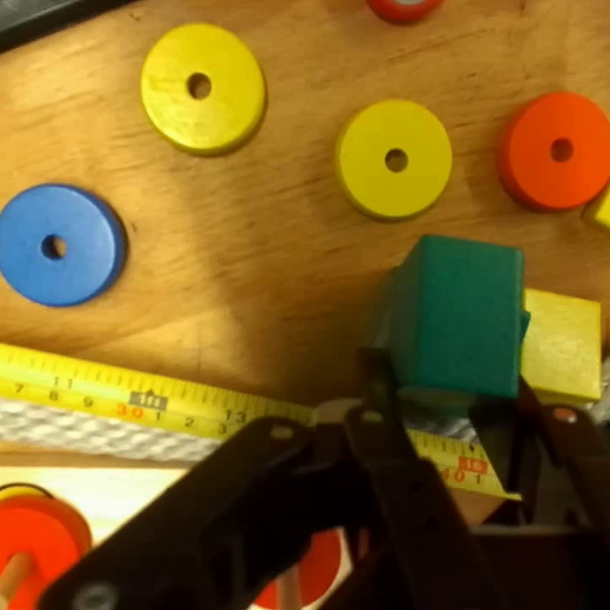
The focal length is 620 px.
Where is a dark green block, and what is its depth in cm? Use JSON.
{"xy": [451, 312], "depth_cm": 13.9}
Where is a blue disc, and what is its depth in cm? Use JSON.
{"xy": [56, 214], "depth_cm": 18.7}
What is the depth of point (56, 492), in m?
0.20
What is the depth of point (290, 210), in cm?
20.2
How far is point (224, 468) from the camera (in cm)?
10.7
